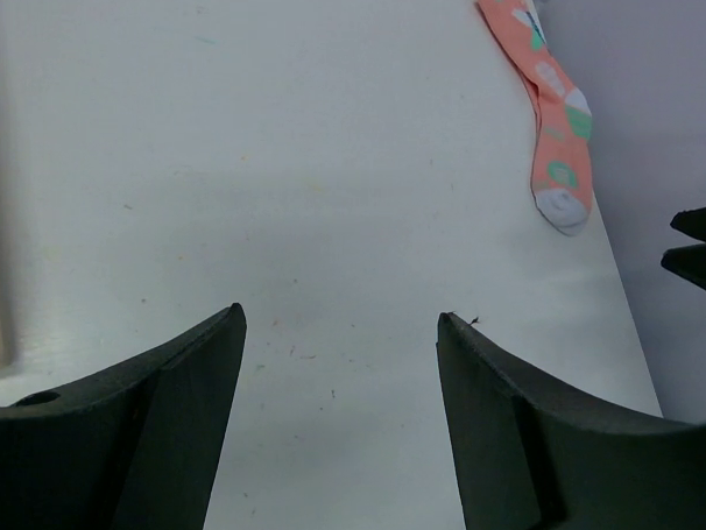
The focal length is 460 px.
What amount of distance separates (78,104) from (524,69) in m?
0.546

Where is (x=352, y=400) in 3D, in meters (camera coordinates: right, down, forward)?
(0.000, 0.119, 0.399)

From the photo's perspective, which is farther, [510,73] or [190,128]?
[510,73]

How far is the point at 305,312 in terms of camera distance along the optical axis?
0.401m

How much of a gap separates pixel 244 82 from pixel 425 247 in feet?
0.794

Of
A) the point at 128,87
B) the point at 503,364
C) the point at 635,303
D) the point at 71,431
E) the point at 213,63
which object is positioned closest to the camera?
the point at 71,431

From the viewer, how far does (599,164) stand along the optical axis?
67.7cm

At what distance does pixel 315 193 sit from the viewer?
0.436 metres

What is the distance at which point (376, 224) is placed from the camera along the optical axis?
18.06 inches

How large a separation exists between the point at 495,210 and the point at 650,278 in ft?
0.890

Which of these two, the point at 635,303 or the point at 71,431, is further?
the point at 635,303

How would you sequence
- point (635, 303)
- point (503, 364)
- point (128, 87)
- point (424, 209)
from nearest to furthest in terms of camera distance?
point (503, 364) → point (128, 87) → point (424, 209) → point (635, 303)

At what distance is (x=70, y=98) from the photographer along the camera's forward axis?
357 millimetres

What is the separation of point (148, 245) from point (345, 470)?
243mm

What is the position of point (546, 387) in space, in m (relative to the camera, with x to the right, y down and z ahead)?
(0.036, 0.023, 0.085)

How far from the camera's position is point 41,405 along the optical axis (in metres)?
0.070

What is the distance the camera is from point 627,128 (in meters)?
0.637

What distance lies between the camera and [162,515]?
9.0cm

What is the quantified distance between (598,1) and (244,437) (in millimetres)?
751

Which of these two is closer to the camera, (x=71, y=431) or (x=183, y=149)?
(x=71, y=431)

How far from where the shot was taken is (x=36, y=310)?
31.3 centimetres

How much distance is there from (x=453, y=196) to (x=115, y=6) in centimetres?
37.2

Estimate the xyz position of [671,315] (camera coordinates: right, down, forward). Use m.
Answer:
(0.430, 0.068, 0.604)
